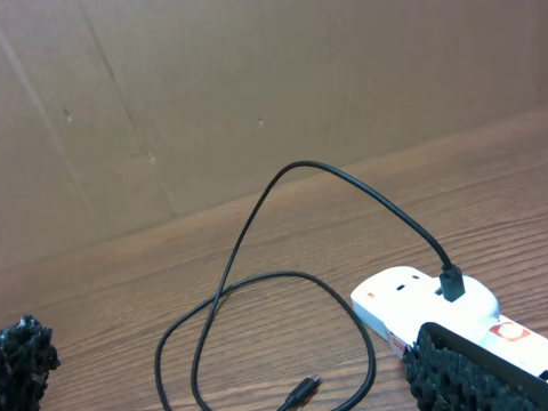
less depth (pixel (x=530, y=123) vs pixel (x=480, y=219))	Pixel (x=480, y=219)
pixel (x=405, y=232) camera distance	16.8 inches
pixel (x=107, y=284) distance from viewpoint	20.1 inches
